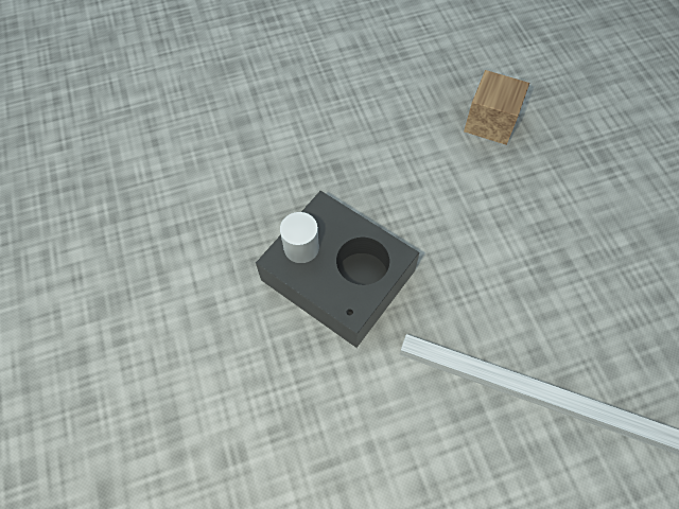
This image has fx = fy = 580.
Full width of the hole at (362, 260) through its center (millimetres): 40
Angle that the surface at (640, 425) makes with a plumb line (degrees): 90
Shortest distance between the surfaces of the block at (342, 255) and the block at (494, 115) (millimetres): 143
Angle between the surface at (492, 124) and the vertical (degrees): 0
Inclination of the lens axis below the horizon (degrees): 63
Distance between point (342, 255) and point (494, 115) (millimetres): 181
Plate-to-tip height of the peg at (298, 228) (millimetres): 29
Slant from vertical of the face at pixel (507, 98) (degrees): 90
